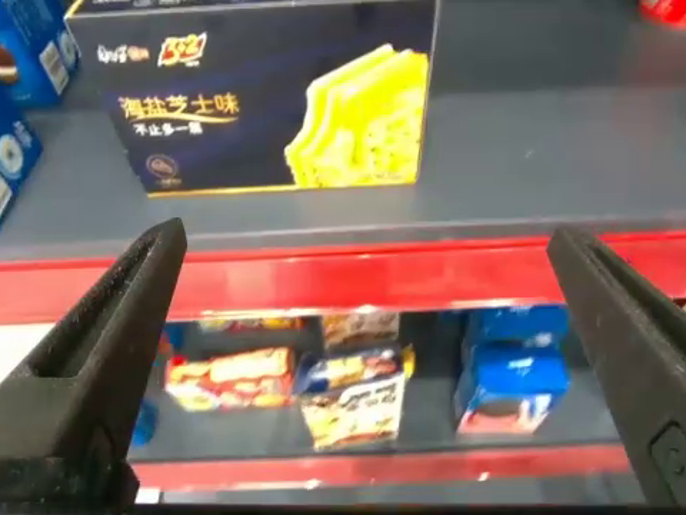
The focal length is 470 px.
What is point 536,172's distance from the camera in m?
0.281

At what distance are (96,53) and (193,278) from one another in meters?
0.119

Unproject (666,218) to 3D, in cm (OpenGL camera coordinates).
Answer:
(17.4, 2.1, -25.5)

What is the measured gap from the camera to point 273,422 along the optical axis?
592 mm

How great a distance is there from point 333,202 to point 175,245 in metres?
0.162

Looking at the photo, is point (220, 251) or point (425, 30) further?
point (220, 251)

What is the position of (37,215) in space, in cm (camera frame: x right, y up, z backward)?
(-17.9, 2.5, -26.8)

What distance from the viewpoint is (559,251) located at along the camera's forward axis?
0.403 feet

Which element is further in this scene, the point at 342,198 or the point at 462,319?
the point at 462,319

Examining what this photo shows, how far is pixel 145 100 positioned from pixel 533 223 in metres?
0.212

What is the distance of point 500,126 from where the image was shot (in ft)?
1.013

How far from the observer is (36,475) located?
0.062 metres

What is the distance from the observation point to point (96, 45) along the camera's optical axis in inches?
8.22

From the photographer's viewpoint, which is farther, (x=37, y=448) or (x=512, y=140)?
(x=512, y=140)

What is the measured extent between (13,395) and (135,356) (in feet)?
0.077

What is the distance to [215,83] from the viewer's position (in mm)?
226

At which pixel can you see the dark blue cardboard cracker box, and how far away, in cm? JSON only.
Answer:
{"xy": [259, 99], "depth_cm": 23.3}

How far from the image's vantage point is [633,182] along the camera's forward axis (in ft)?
0.896
